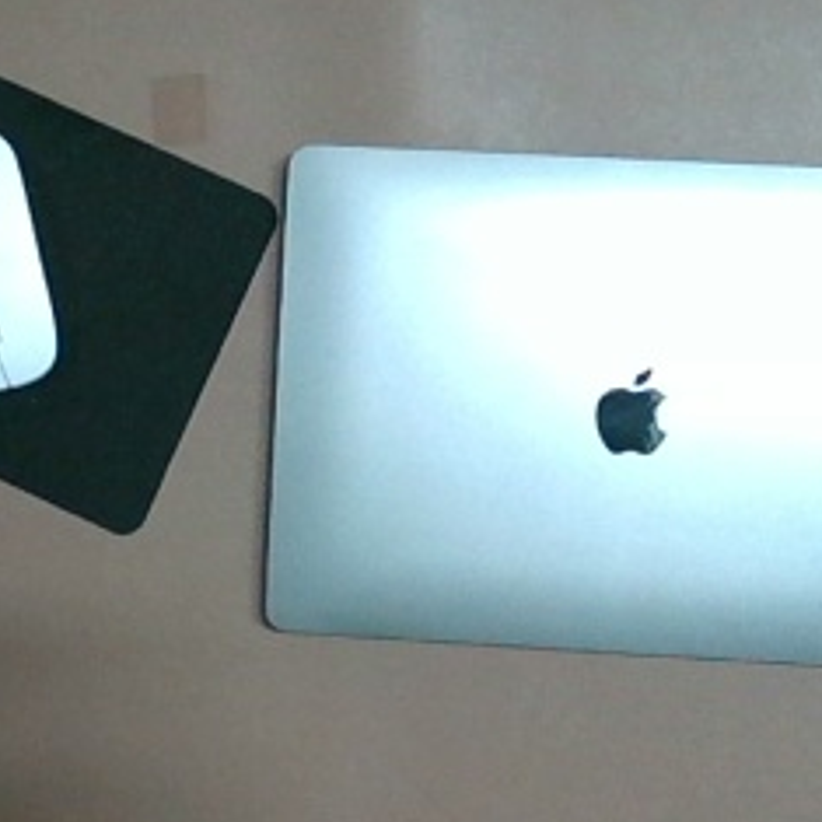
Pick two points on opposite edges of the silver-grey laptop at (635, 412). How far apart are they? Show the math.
Real size ≈ 20.7 cm
Edge pixels: (621, 648), (651, 163)
Apparent size = √((651 - 621)² + (648 - 163)²) = 486 px
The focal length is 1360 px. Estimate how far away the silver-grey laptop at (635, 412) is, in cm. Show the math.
Distance from the camera = focal length · real size / apparent size = 1360 · 20.7 / 486 = 57.9 cm
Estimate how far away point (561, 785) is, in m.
0.608
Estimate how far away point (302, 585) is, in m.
0.601
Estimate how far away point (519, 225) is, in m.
0.575
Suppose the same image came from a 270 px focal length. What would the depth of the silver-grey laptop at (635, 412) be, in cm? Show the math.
Distance from the camera = focal length · real size / apparent size = 270 · 20.7 / 486 = 11.5 cm
